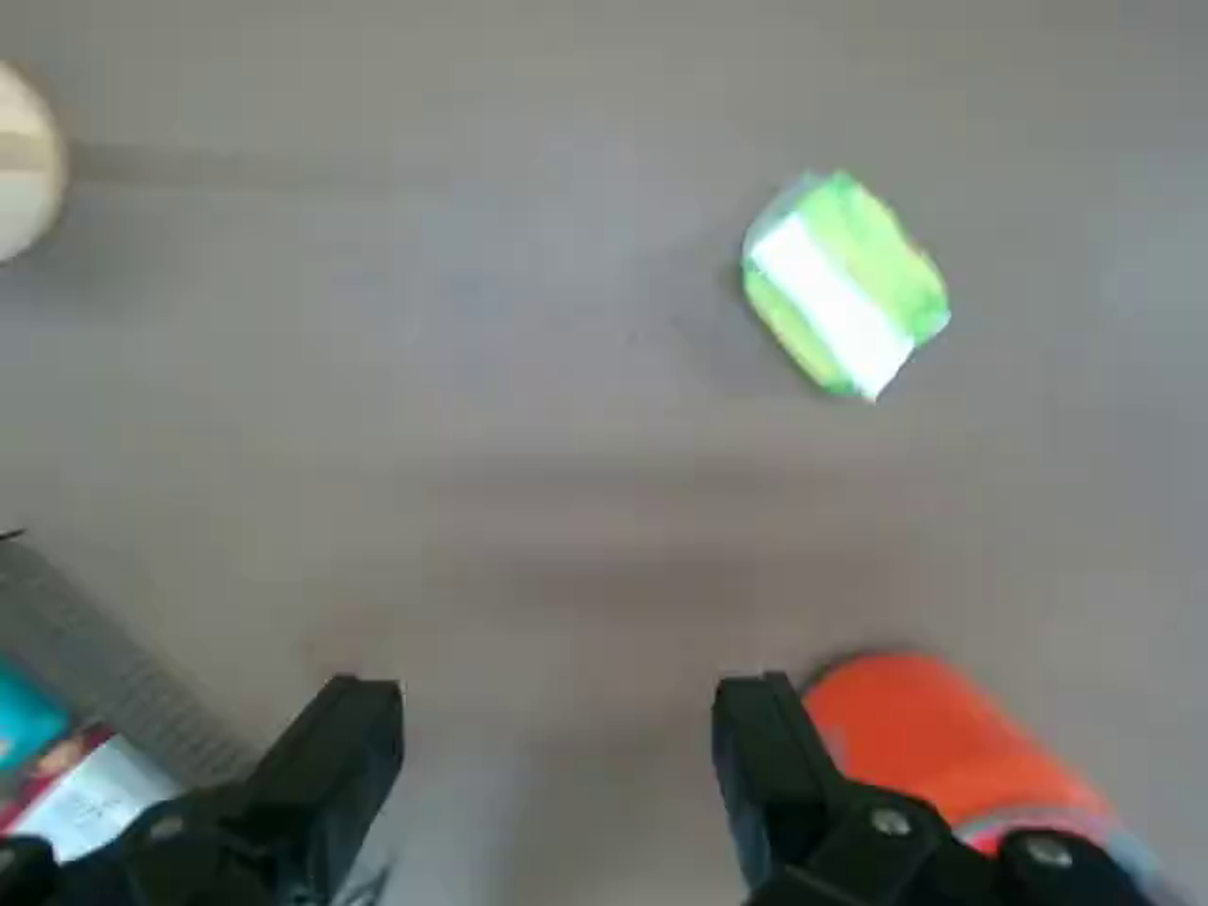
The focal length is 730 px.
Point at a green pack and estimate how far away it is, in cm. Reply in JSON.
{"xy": [844, 284], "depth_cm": 50.5}
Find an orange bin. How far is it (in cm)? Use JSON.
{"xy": [954, 742], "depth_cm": 46.1}
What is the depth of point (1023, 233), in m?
0.556
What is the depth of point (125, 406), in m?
0.546
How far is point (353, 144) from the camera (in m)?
0.523
